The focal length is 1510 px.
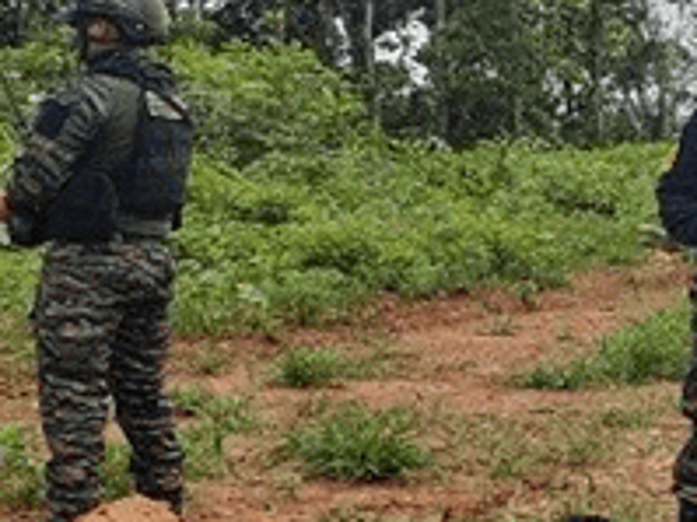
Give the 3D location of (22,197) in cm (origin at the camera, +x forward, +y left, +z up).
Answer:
(512, 104, 19)

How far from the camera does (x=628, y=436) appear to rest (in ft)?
25.2

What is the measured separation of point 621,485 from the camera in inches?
261

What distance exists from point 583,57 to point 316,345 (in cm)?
1824

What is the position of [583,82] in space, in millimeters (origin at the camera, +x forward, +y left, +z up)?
(28001, -4348, 3288)

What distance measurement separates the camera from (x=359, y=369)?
971 cm

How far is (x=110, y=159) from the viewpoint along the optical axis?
5.21 meters

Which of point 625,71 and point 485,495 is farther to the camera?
point 625,71

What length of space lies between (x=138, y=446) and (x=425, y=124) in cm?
2087

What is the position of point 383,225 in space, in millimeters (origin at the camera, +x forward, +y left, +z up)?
(14200, -341, 317)

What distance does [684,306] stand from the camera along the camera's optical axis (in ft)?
40.2

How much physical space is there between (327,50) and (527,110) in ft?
23.9

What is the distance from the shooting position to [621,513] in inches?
237

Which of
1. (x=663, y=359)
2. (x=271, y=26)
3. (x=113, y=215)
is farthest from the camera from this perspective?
(x=271, y=26)

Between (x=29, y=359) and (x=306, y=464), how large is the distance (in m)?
2.77

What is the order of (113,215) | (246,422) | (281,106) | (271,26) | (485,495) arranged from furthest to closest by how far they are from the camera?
(271,26)
(281,106)
(246,422)
(485,495)
(113,215)

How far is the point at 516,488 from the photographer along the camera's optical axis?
6.62 meters

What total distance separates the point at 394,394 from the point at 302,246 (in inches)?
156

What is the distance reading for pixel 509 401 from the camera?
29.1 ft

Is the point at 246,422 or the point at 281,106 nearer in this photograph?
the point at 246,422

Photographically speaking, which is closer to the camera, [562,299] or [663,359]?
[663,359]

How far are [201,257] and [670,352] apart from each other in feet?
14.4

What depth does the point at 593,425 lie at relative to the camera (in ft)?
26.1
